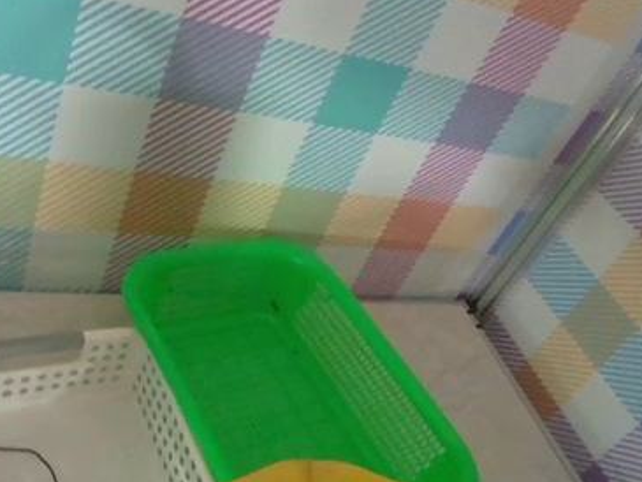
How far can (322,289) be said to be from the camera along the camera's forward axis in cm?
82.6

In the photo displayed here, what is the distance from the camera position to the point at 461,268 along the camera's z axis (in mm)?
1059

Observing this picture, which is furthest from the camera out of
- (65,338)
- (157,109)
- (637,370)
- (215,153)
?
(637,370)

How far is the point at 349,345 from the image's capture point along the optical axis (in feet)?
2.62

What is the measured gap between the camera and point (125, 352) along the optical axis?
668mm

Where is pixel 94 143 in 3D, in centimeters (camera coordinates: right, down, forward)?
(-22.4, -9.6, 67.6)

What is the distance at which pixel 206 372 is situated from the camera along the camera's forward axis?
0.76 meters

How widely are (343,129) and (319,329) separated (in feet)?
0.78

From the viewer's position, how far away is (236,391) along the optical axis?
0.76 m

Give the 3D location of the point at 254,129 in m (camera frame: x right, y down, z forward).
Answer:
(-0.071, -0.119, 0.735)

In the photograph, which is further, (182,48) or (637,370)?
(637,370)

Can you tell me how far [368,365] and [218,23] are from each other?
397 millimetres

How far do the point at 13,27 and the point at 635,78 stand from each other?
2.416 feet

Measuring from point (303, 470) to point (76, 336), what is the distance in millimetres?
591

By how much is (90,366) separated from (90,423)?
0.177 feet

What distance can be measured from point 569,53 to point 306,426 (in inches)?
20.99

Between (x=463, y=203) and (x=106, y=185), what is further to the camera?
(x=463, y=203)

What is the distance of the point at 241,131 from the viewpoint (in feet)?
2.40

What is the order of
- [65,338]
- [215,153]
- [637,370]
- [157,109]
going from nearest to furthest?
[65,338] → [157,109] → [215,153] → [637,370]

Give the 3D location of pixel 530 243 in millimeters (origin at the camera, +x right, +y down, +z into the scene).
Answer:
(309, 4, 1028)

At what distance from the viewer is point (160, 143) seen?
704 mm

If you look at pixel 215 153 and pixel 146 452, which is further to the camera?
pixel 215 153

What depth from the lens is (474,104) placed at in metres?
0.83
